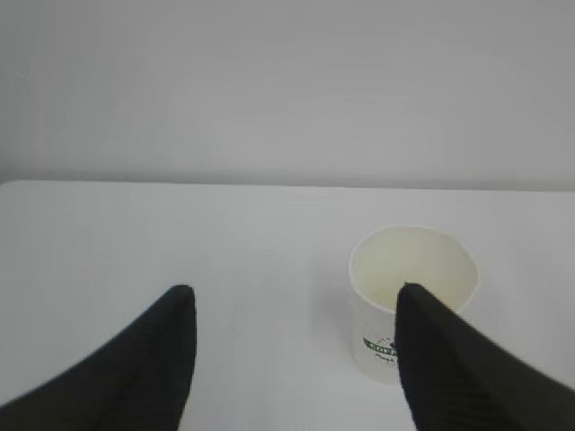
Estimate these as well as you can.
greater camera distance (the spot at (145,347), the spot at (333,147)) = The spot at (333,147)
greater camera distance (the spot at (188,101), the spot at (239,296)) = The spot at (188,101)
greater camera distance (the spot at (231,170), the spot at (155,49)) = The spot at (231,170)
